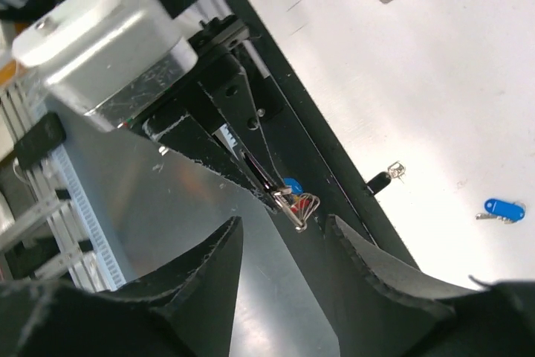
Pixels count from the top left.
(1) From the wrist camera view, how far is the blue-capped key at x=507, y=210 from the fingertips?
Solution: ~42.2 cm.
